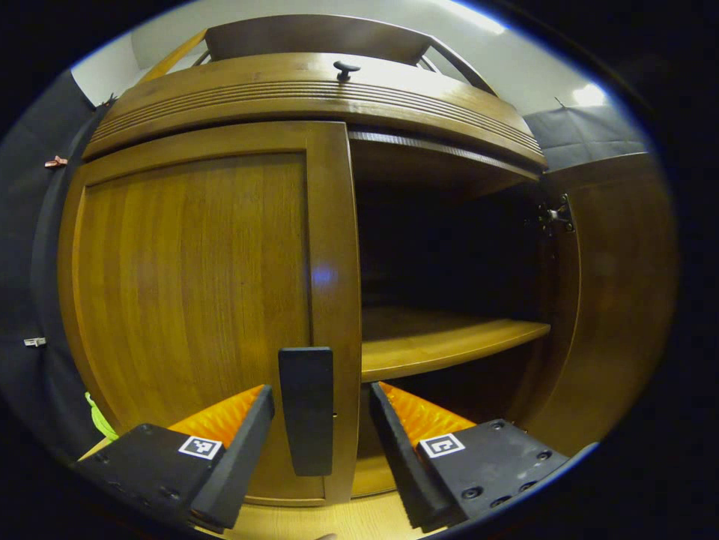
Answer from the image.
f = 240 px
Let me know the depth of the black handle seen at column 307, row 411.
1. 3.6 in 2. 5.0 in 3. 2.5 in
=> 2
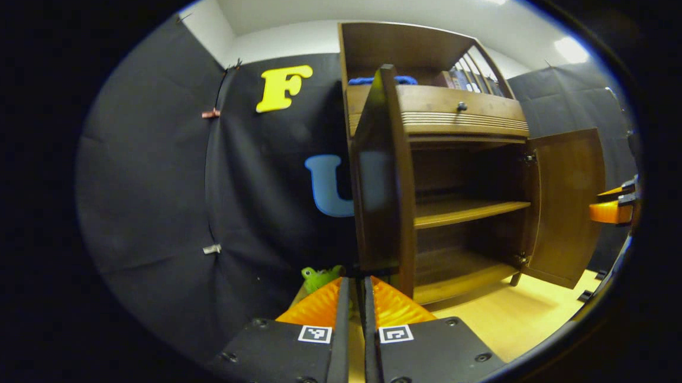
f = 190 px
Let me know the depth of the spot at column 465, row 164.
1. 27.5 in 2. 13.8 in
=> 1
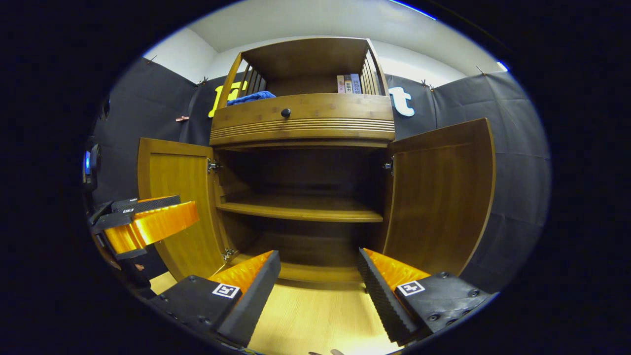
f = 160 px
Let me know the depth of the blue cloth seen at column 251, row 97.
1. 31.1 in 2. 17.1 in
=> 2
